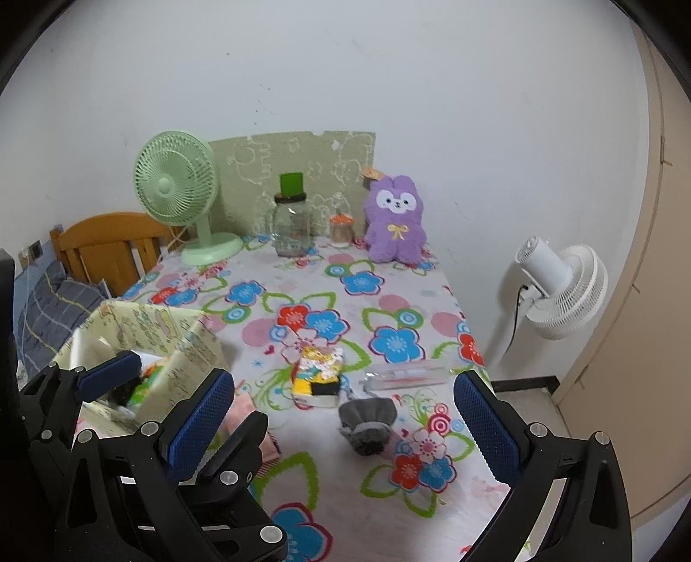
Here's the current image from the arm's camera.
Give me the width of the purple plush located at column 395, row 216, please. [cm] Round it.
13 cm
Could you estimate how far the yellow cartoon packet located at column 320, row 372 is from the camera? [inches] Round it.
12 in
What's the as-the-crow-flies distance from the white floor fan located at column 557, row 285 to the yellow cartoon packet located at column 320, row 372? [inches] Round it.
25 in
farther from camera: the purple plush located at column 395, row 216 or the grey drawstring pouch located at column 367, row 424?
the purple plush
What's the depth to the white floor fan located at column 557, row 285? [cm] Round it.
52 cm
